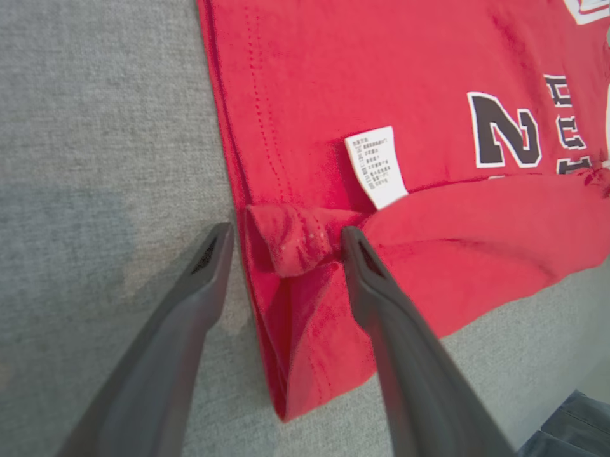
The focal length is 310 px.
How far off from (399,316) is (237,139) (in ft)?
0.245

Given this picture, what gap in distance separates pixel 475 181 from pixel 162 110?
154 mm

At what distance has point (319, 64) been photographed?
12.4cm

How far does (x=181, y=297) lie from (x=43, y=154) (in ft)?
0.180

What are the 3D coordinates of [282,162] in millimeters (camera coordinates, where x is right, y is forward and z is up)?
(-9, 114, 25)

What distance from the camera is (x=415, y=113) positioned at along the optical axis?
0.154 metres

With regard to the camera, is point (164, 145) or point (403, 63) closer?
point (164, 145)

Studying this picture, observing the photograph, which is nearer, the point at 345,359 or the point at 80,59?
the point at 80,59

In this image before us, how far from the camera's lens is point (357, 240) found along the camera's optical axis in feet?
0.320

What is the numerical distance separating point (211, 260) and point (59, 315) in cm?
4.5

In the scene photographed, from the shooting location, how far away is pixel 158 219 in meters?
0.092

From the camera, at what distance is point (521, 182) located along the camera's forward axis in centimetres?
19.3

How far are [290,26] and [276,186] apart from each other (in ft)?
0.206

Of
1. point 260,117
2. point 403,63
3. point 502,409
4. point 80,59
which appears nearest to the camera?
point 80,59

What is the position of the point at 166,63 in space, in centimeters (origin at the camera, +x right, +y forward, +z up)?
(-4.4, 9.3, 5.3)

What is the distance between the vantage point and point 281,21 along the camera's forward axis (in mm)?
113

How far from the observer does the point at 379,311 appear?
0.078 m

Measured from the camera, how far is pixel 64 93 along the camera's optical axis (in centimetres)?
7.8

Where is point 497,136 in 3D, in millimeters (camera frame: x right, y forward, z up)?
(114, 192, 55)

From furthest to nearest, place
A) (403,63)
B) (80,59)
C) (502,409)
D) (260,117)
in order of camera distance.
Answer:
(502,409) → (403,63) → (260,117) → (80,59)

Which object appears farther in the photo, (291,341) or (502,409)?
(502,409)

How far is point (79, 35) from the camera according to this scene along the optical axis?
79mm

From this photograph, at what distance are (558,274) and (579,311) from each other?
9.3cm
